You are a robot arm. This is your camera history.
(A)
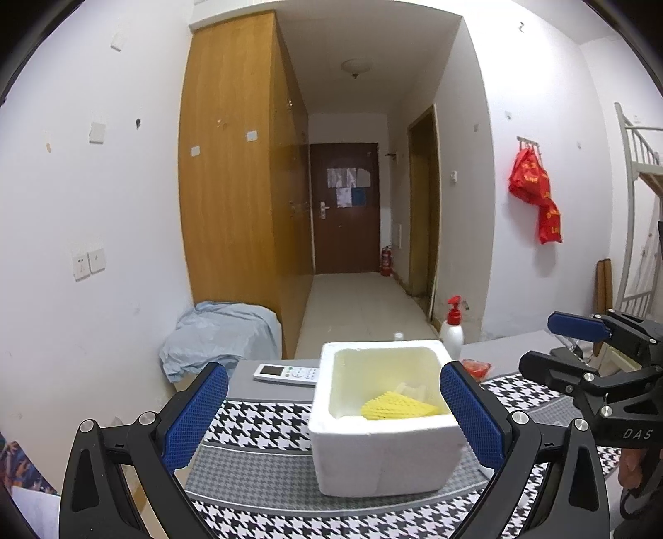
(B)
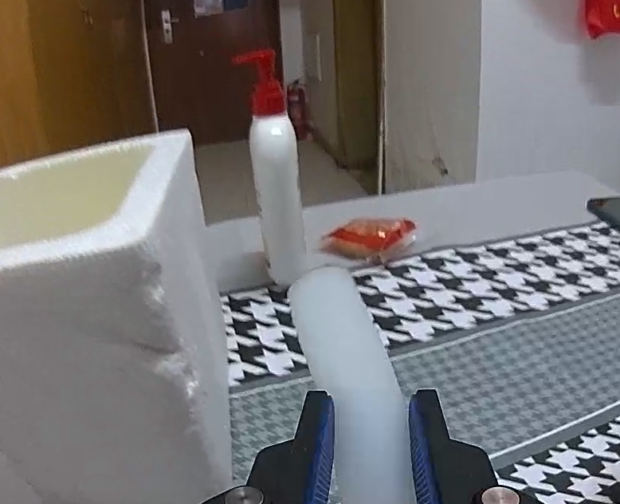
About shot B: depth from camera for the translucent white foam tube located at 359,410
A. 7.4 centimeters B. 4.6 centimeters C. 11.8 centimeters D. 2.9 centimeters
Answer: C
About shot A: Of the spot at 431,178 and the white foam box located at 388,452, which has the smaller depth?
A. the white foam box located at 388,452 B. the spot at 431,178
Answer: A
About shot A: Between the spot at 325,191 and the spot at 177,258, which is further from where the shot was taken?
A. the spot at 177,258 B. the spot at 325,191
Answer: B
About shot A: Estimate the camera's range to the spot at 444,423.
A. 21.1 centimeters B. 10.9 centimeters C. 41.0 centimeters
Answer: A
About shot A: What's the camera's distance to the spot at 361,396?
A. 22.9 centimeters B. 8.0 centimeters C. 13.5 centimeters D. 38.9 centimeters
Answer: D
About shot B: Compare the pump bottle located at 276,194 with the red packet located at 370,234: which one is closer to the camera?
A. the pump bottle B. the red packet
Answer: A
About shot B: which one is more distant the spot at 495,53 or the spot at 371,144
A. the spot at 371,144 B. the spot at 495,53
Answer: A
